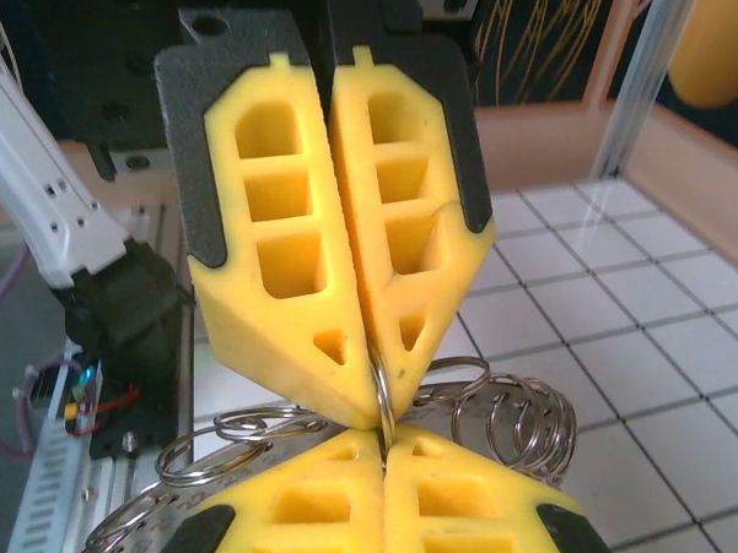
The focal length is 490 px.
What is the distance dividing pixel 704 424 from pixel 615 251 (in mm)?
271

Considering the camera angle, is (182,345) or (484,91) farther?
(484,91)

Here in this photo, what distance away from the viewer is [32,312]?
1.825 feet

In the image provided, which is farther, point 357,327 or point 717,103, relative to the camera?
point 717,103

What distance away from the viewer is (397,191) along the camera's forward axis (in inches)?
3.60

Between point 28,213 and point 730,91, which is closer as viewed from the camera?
point 28,213

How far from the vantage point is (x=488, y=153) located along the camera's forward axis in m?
0.810

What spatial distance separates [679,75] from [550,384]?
55.8 centimetres

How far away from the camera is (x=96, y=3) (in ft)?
0.282

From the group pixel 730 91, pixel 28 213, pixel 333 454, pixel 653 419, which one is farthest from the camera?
pixel 730 91

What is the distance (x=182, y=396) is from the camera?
0.474 meters

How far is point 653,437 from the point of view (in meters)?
0.454

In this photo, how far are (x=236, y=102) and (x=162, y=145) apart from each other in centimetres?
5.3

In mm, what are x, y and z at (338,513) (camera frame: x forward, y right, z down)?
(72, -5, 35)

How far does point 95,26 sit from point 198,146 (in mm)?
37

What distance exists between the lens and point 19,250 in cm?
63.5

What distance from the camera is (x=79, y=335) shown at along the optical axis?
0.409 m

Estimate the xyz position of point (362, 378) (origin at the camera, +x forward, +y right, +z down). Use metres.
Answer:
(0.078, -0.001, 0.016)

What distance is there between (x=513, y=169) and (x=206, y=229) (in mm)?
838

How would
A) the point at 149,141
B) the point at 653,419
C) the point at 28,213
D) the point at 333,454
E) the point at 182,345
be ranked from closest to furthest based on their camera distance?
the point at 333,454
the point at 149,141
the point at 28,213
the point at 653,419
the point at 182,345

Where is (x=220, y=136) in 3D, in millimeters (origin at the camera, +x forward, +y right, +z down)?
(78, -24, -23)

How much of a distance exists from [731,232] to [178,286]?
0.745 m

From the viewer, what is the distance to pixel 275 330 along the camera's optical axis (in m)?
0.076
